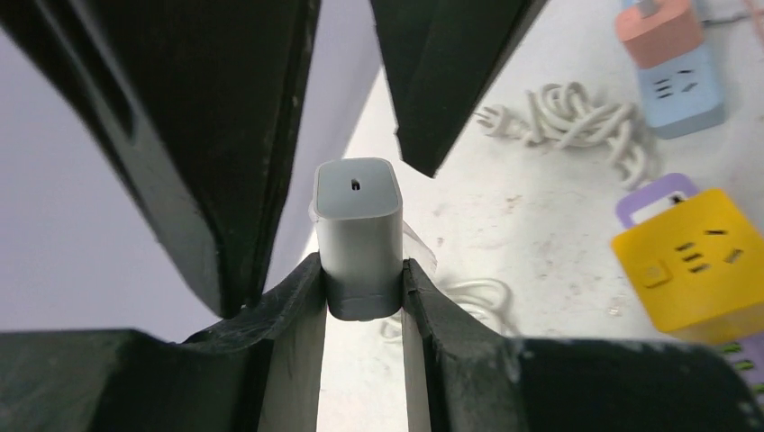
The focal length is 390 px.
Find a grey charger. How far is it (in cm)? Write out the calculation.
Pixel: (357, 193)
Edge pixels: (357, 158), (357, 319)
Size in the image = 319 - 158 = 161 px
Actual size ≈ 5.3 cm
Depth = focal length × actual size / size in the image = 390 × 5.3 / 161 = 12.8 cm
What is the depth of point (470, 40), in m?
0.111
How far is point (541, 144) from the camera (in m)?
0.383
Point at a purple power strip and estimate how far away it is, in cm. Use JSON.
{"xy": [650, 200], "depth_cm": 27.0}
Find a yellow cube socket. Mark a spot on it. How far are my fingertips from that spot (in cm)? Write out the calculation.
Where the fingertips would meet: pixel (366, 265), depth ≈ 14.9 cm
Yellow cube socket: pixel (691, 252), depth ≈ 19.4 cm
Ahead = object depth - fingertip depth = 19.4 - 14.9 = 4.5 cm
Right of the fingertips ≈ 16.2 cm
Down from the fingertips ≈ -0.1 cm
Straight-line distance = √(ahead² + right² + down²) = √(4.5² + 16.2² + (-0.1)²) = 16.8 cm
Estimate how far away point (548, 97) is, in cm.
34.5
